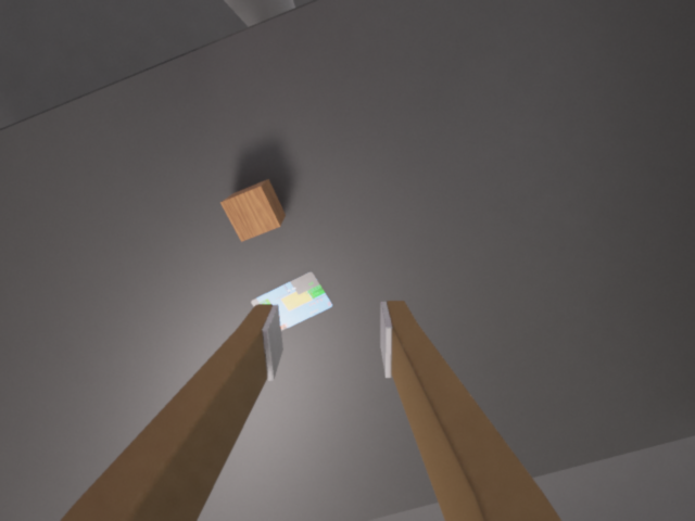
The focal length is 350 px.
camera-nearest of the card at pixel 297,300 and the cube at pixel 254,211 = The cube.
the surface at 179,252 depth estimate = 16 inches.
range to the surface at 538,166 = 15 inches.
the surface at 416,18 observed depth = 13 inches.
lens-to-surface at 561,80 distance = 14 inches.
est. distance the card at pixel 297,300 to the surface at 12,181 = 13 inches.
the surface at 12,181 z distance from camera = 14 inches.
